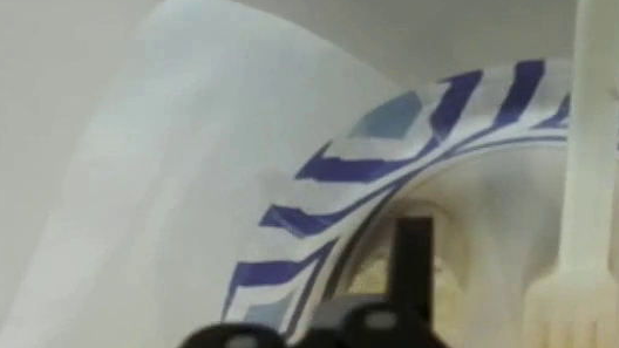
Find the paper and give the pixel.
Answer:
[136, 147]

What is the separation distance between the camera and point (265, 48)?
0.195 metres

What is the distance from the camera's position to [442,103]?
174 mm

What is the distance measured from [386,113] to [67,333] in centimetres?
11.0

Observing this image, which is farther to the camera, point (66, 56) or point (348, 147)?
point (66, 56)

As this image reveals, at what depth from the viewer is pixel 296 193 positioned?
7.12 inches

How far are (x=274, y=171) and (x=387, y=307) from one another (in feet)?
0.313

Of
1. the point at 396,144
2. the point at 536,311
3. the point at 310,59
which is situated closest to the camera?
the point at 396,144

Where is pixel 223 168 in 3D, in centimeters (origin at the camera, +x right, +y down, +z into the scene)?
(-2.1, -0.1, 21.6)

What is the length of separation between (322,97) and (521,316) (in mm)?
79

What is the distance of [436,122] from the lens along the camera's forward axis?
17.5 centimetres

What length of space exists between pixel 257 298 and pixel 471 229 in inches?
2.40

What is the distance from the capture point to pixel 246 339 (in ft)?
0.381

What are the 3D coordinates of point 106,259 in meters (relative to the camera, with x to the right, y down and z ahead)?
(-0.050, 0.021, 0.224)

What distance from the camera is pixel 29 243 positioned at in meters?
0.229

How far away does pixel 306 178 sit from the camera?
18.0cm

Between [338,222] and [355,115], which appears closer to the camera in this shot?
[338,222]

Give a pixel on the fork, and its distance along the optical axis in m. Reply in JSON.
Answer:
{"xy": [600, 53], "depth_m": 0.169}

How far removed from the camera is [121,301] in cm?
23.0
